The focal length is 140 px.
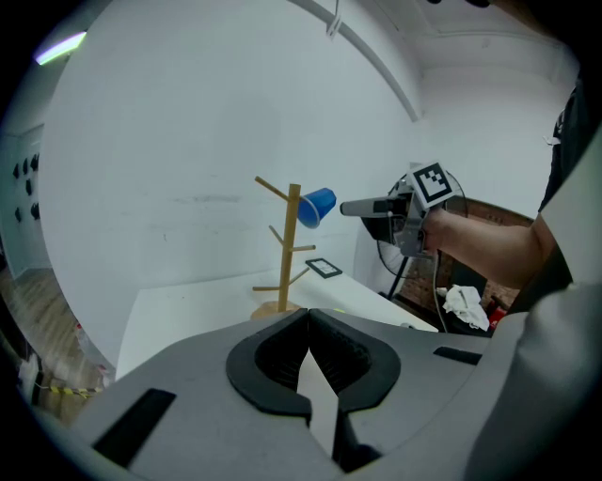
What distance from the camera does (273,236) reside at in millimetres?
557

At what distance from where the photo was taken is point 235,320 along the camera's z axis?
0.32 m

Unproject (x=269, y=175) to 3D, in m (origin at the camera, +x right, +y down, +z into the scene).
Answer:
(-0.121, -0.234, 0.470)

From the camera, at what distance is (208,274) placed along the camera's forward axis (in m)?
0.45

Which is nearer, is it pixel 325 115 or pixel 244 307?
pixel 244 307

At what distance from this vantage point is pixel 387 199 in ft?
0.67

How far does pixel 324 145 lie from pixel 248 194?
39.5 cm

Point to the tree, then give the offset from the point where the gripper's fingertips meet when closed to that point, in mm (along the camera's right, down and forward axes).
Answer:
(293, 249), offset (-26, -37, 157)

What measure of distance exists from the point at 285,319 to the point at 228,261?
0.47m

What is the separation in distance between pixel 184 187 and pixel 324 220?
586mm

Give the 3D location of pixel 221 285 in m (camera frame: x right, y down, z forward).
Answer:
(-0.287, 0.155, 0.445)

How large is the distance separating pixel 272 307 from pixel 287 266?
0.18 metres

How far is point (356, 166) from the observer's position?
710mm

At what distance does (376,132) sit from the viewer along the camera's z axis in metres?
0.72

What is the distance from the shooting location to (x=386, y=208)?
8.11 inches

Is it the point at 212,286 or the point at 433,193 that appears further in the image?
the point at 212,286

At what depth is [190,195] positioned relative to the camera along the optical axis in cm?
34.8

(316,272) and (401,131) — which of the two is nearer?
(316,272)
